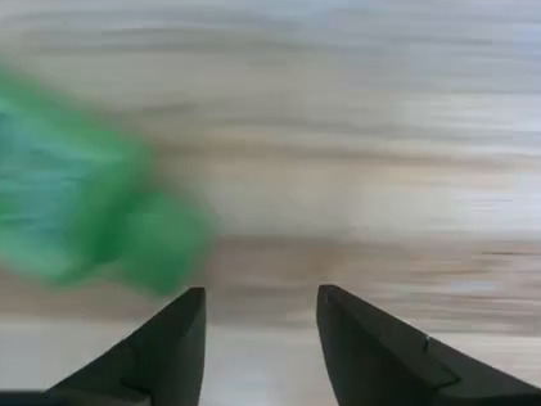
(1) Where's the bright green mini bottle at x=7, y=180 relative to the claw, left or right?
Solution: Pretty sure it's left.
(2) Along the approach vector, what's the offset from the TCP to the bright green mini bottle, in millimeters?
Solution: About 5 mm.
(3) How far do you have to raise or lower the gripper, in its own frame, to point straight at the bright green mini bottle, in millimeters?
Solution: A correction of 30 mm up.
